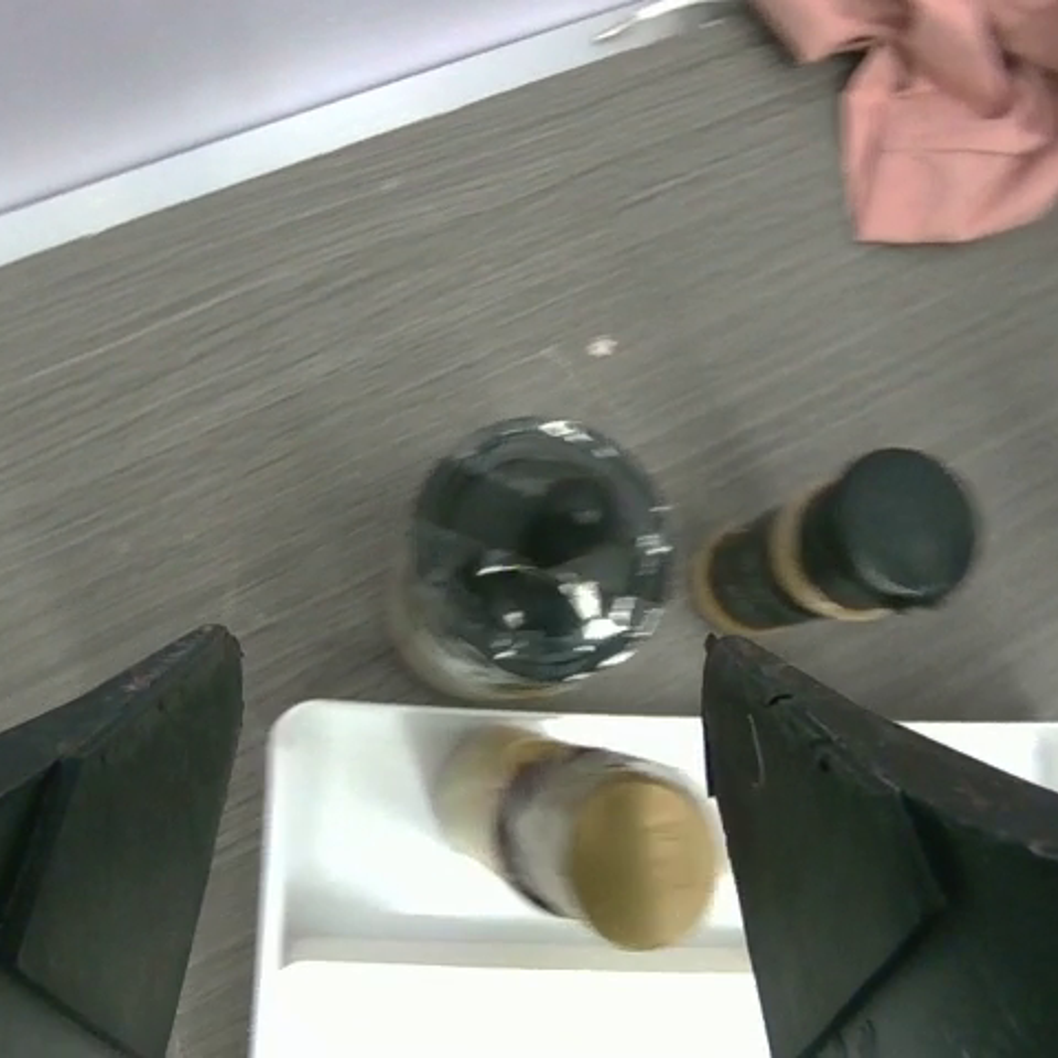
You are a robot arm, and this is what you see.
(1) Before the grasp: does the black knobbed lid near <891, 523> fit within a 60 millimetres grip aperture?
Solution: yes
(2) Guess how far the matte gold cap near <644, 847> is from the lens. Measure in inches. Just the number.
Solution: 6.4
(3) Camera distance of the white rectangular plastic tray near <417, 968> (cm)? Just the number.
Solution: 27.5
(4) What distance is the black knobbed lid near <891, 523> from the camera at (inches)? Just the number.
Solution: 9.2
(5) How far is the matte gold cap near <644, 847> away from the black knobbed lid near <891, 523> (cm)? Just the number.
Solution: 11.7
